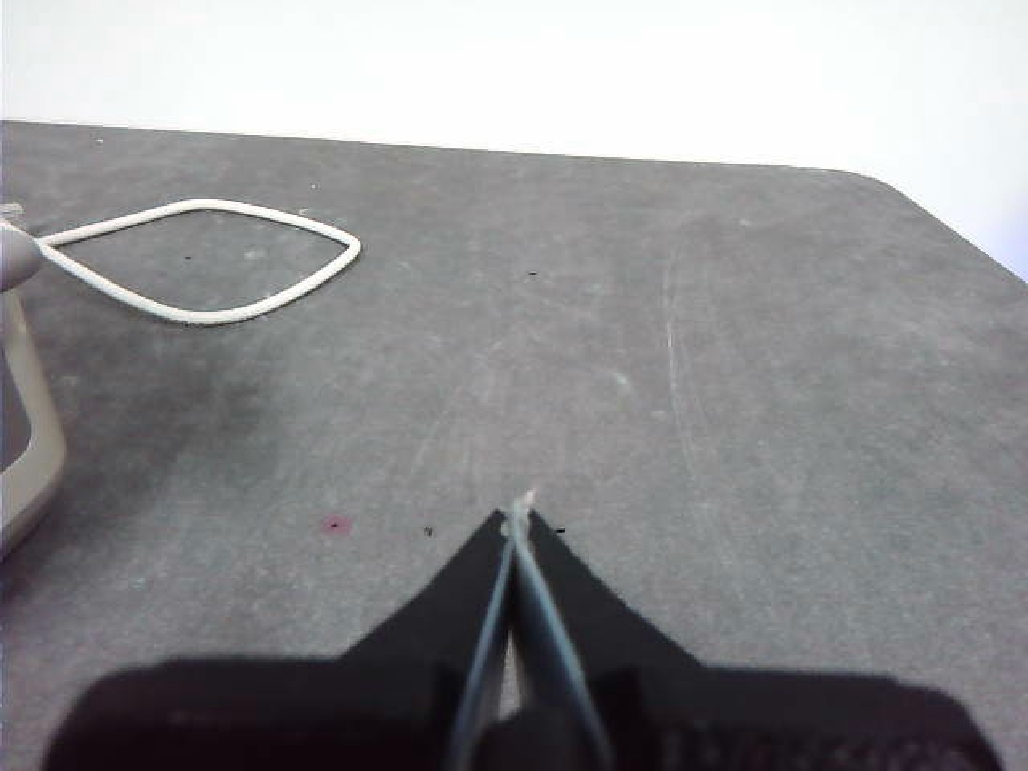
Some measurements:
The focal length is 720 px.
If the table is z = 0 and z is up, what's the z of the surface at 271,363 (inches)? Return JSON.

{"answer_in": 0.0}

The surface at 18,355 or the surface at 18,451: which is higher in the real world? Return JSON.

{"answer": "surface at 18,355"}

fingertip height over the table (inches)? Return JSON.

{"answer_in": 4.4}

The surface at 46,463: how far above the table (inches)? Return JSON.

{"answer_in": 1.3}

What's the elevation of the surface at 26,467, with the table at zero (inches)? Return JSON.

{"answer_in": 1.5}

